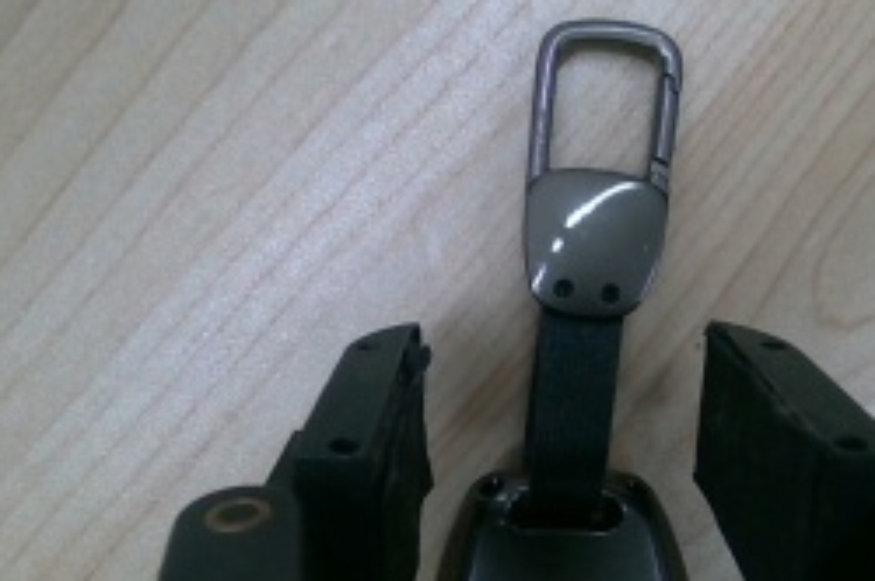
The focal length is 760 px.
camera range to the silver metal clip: 4 in
